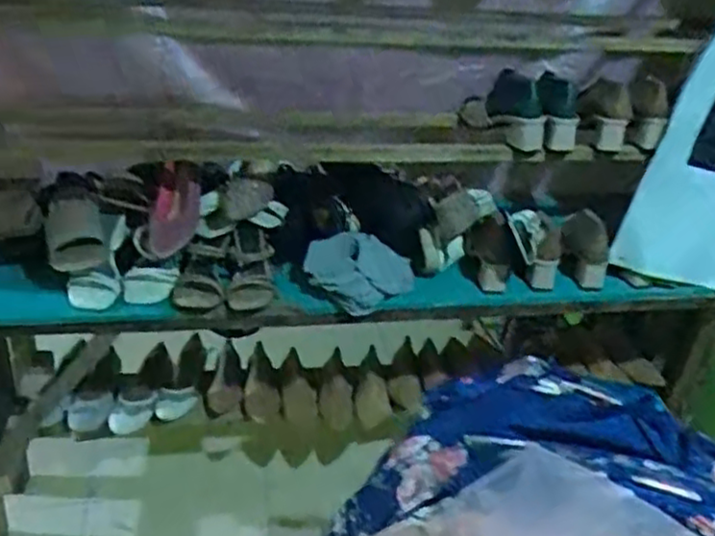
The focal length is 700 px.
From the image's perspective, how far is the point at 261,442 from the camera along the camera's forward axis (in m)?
1.80

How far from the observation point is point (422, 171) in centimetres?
145.5

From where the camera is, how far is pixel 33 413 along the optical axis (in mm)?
1448

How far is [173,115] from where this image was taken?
126.6cm

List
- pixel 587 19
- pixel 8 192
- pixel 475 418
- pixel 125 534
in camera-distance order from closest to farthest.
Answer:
1. pixel 475 418
2. pixel 8 192
3. pixel 587 19
4. pixel 125 534

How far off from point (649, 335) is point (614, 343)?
89mm

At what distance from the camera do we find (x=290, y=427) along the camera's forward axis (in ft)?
5.78

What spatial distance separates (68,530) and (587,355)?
1357mm

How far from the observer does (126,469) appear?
5.637 ft

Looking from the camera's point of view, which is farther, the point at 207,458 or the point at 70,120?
the point at 207,458

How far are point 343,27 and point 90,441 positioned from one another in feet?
3.88

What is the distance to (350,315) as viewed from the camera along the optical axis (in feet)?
4.22

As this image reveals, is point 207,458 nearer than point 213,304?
No

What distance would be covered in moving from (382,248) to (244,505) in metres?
0.82

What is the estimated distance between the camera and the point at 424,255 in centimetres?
134.2

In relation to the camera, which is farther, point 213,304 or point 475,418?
point 213,304

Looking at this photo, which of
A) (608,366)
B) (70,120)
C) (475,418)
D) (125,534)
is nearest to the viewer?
(475,418)

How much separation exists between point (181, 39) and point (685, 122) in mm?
891

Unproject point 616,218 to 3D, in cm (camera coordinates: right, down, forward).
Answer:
(49.7, -9.5, 134.7)

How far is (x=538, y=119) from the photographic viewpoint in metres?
1.25

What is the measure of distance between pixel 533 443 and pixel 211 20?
0.81 meters

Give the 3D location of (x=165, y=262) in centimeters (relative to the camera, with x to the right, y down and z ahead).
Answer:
(-33.6, -0.9, 123.1)

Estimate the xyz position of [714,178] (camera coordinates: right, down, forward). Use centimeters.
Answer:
(64.5, -16.2, 126.8)
